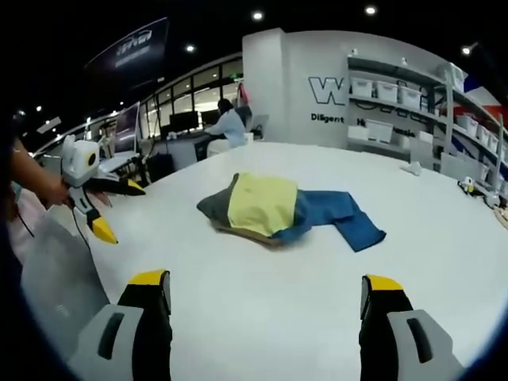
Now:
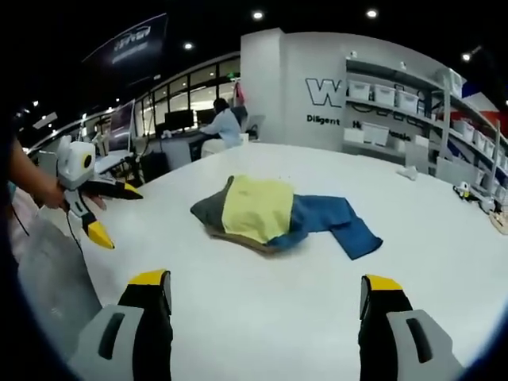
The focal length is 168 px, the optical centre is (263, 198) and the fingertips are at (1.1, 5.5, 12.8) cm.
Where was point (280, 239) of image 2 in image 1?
[284, 232]
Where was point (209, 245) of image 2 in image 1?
[214, 239]
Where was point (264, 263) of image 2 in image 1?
[269, 256]
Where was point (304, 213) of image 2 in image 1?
[307, 208]
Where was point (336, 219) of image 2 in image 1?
[339, 213]
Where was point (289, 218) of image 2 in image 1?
[293, 212]
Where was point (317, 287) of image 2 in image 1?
[320, 279]
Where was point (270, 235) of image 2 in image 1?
[274, 228]
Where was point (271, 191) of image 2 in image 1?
[274, 187]
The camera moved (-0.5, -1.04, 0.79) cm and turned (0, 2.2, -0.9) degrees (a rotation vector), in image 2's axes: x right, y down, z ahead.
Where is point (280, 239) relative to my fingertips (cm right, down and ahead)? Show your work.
Match in image 1: (284, 232)
Lens distortion: small
With the camera's turn undone = (284, 232) rotated by (0, -2.2, 0.9) degrees = (277, 232)
Disparity in y = 232 − 239 = -7 px, too small to triangulate
Estimated depth ≈ 29.1 cm
Right of the camera ≈ 3.1 cm
Down from the camera ≈ 7.3 cm
From the fingertips = (right, down, depth) − fingertips = (3.1, 7.3, 29.1) − (1.1, 5.5, 12.8) = (2.0, 1.8, 16.3) cm
Between the fingers? no
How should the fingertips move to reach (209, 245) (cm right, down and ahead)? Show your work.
Match in image 1: (214, 239)
Lens distortion: small
With the camera's turn undone = (214, 239) rotated by (0, -2.2, 0.9) degrees = (206, 239)
Disparity in y = 239 − 245 = -6 px, too small to triangulate
Estimated depth ≈ 29.0 cm
Right of the camera ≈ -9.9 cm
Down from the camera ≈ 8.7 cm
From the fingertips = (right, down, depth) − fingertips = (-9.9, 8.7, 29.0) − (1.1, 5.5, 12.8) = (-11.0, 3.2, 16.2) cm
Between the fingers? no
